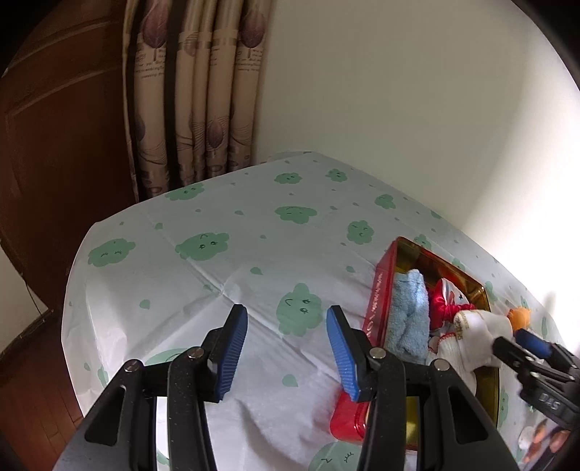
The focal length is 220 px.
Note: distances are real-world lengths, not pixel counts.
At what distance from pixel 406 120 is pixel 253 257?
457 millimetres

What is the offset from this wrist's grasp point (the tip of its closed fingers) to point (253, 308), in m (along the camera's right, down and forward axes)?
(-0.030, 0.019, 0.071)

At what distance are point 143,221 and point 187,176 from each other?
1.405 ft

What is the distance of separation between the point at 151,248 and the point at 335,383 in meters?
0.239

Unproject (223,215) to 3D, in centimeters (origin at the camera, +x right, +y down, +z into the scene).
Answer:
(-8.5, -4.8, 29.7)

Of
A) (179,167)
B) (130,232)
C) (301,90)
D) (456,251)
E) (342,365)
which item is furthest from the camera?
(179,167)

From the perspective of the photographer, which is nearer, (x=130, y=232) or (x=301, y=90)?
(x=130, y=232)

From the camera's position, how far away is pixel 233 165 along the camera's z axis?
2.386 feet

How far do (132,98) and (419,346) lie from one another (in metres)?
0.721

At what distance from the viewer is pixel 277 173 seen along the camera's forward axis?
0.433 meters

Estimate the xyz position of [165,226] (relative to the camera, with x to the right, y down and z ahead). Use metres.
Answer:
(-0.155, -0.031, 0.258)

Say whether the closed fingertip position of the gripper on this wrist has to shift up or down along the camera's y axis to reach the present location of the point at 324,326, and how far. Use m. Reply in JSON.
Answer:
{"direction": "down", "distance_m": 0.039}

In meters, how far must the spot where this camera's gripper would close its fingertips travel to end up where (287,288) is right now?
0.099

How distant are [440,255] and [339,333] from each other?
36.2 cm

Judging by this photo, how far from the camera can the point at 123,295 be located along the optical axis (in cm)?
17.7

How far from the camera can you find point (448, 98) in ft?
0.963

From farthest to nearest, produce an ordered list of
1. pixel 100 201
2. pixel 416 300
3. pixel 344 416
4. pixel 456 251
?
pixel 100 201 > pixel 456 251 > pixel 416 300 > pixel 344 416

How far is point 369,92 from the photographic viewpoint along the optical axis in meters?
0.406

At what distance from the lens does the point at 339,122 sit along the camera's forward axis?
19.67 inches

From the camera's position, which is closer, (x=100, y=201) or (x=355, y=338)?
(x=355, y=338)

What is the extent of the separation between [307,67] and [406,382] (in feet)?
2.231

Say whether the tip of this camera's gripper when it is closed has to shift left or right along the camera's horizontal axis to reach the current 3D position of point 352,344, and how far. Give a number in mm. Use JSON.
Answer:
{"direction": "right", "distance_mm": 27}

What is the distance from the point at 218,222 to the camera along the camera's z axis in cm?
28.4

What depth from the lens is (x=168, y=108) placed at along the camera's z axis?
0.457 meters

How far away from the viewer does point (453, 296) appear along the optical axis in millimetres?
221

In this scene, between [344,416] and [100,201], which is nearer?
[344,416]

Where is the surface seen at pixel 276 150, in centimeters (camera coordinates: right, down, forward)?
(-3.1, -32.6, 68.1)
